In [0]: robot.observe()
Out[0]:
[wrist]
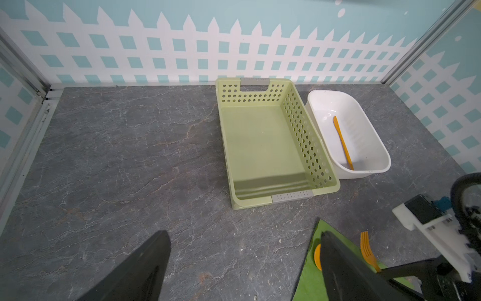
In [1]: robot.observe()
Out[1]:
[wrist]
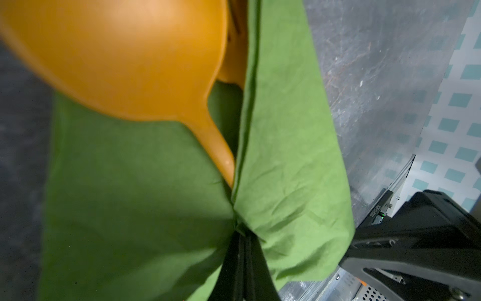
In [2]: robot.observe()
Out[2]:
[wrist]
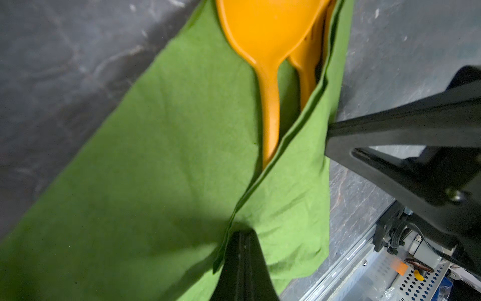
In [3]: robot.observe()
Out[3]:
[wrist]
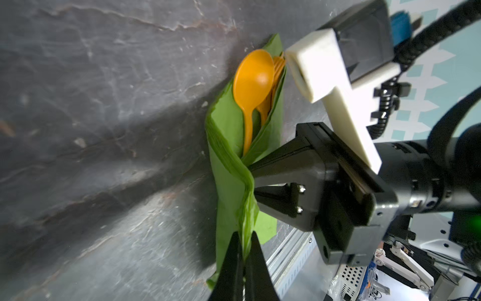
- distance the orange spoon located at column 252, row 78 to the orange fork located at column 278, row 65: 3.4 cm.
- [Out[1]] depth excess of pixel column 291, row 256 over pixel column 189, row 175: 3.7 cm.
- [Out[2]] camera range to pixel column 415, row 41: 14.3 cm.
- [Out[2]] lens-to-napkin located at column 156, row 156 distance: 5.8 cm.
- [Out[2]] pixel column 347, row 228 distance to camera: 19.0 cm.
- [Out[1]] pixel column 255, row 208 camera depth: 8.1 cm.
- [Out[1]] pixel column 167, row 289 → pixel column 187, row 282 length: 0.9 cm.
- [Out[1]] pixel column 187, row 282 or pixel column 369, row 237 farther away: Pixel column 369, row 237.
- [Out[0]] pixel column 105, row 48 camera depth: 41.5 cm.
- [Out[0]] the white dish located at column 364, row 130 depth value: 46.3 cm.
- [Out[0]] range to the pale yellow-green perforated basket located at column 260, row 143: 43.4 cm.
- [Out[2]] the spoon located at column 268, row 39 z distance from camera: 6.1 cm.
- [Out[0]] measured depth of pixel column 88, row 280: 25.8 cm.
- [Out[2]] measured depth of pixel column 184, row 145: 6.2 cm.
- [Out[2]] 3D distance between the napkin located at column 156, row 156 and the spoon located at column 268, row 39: 5.6 cm.
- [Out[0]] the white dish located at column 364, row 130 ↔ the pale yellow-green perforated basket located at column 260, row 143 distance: 29.3 cm.
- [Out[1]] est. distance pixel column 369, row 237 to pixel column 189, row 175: 14.4 cm.
